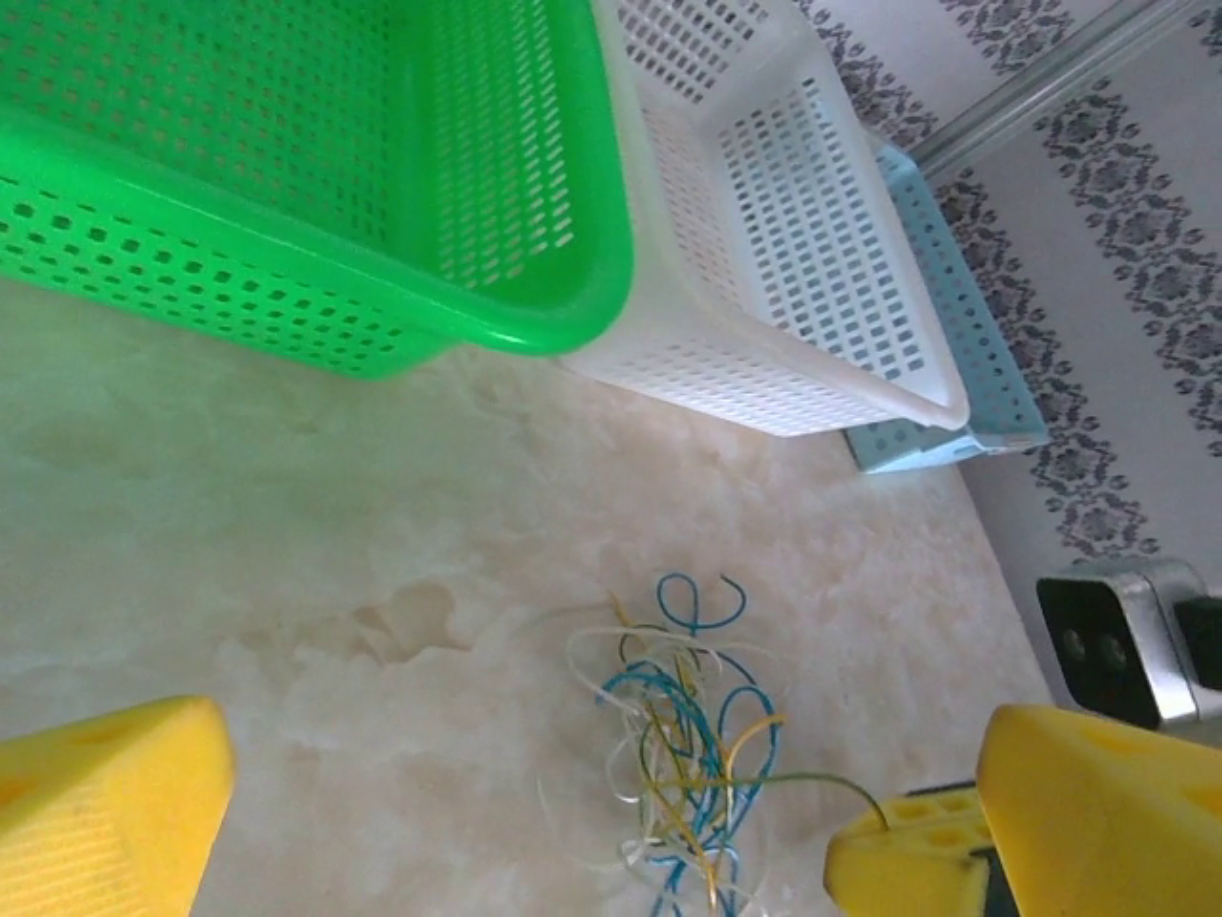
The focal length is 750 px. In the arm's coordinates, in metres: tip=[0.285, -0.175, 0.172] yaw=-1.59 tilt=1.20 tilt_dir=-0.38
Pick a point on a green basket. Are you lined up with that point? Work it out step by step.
Green basket: pixel (346, 186)
Going straight down, the gripper lands at: (183, 854)
Gap right in the image ≈ -0.016 m (measured in the arm's xy plane; from this camera angle, the point appears right of the landing spot)
Gap up in the image ≈ 0.250 m
Image right, in the arm's axes = (cos(yaw), sin(yaw)) = (cos(-1.59), sin(-1.59)) = (-0.019, -1.000)
Image up, in the arm's axes = (-sin(yaw), cos(yaw)) = (1.000, -0.019)
Move = gap right * image right + gap up * image up = -0.016 * (-0.019, -1.000) + 0.250 * (1.000, -0.019) = (0.250, 0.011) m
Goal = tip + move = (0.285, -0.175) + (0.250, 0.011) = (0.535, -0.164) m
Distance to move = sqrt(0.250^2 + 0.011^2) = 0.250 m
Lined up (within 0.02 m)? 0.250 >= 0.02, so no
